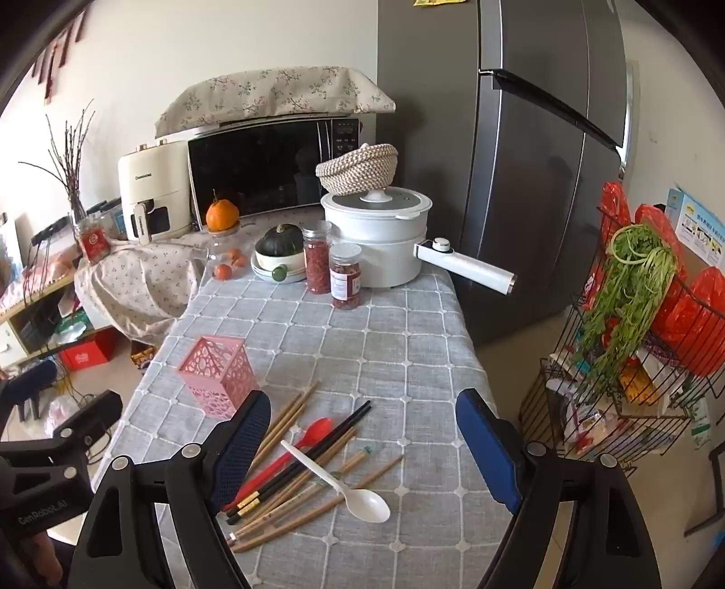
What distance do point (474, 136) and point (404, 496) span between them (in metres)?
0.678

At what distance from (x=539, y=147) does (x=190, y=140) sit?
2.737 feet

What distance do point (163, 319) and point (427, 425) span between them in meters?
0.789

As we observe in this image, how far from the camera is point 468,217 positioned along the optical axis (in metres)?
0.600

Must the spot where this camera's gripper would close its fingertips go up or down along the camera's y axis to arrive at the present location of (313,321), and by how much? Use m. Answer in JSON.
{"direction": "up", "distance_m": 0.032}

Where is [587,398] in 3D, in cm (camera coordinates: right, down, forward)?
(37.5, 13.5, 34.4)

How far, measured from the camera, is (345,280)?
0.501 m

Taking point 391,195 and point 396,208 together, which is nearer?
point 396,208

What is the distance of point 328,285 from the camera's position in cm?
58.0

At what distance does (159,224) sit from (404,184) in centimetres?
74.7

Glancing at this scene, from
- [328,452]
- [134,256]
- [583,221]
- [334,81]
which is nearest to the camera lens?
[328,452]

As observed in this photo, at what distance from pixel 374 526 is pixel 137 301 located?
2.706 ft

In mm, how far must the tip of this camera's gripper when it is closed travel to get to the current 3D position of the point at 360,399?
269

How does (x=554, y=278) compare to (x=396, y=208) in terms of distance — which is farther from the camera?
(x=554, y=278)

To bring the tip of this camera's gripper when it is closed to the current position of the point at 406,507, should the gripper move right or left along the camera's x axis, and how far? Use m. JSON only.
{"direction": "right", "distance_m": 0.045}

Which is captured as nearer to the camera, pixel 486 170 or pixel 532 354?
pixel 486 170

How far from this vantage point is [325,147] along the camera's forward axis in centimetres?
60.9

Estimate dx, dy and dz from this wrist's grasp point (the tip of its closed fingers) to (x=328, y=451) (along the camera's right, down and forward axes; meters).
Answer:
(-0.046, 0.128, 0.189)

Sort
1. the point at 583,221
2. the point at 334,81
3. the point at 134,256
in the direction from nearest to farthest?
the point at 334,81
the point at 134,256
the point at 583,221

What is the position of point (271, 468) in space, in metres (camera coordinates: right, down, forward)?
(-0.113, 0.182, 0.292)

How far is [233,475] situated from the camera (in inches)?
2.95

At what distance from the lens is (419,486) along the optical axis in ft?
0.919

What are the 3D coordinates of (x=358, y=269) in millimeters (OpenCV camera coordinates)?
(-11, -90, 507)

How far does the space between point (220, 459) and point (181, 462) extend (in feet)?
0.044

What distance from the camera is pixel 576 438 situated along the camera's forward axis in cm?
34.7

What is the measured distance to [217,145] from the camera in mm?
504

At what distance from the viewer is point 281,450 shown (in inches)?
12.49
